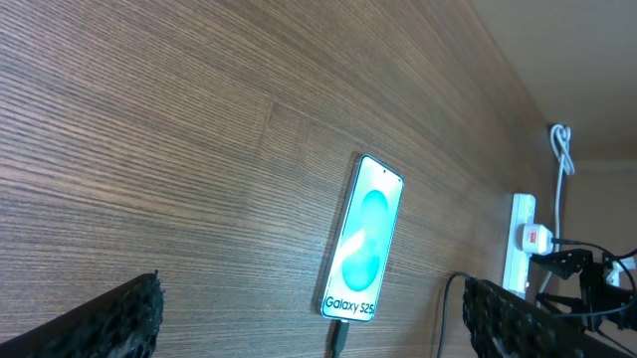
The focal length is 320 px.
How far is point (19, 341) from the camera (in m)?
0.058
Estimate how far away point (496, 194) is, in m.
0.533
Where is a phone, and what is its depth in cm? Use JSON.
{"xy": [374, 193], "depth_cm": 30.4}
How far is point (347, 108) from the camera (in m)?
0.292
